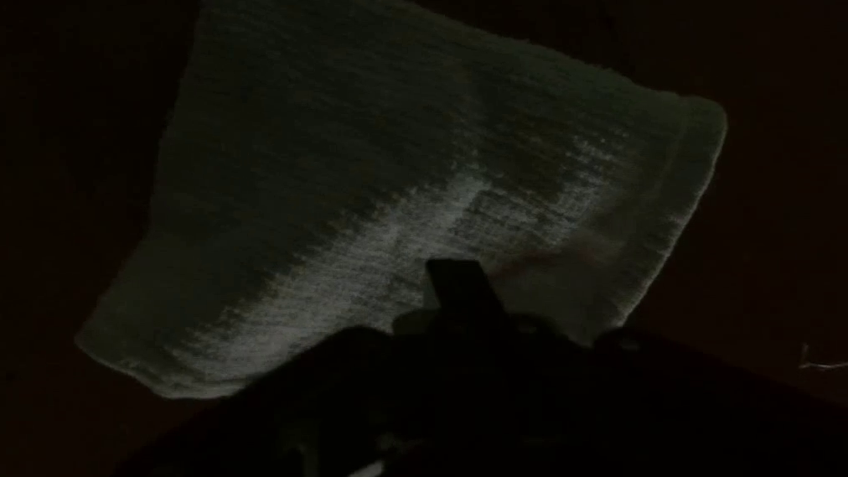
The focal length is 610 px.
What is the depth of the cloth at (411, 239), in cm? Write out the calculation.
Actual size ≈ 19.7 cm
Opposite edges: (159, 154), (628, 313)
Size in pixels = √((628 - 159)² + (313 - 154)²) = 495 px
Depth = focal length · actual size / size in pixels = 610 · 19.7 / 495 = 24.3 cm
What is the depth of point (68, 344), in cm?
27.8
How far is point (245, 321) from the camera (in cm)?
22.7
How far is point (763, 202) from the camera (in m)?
0.271
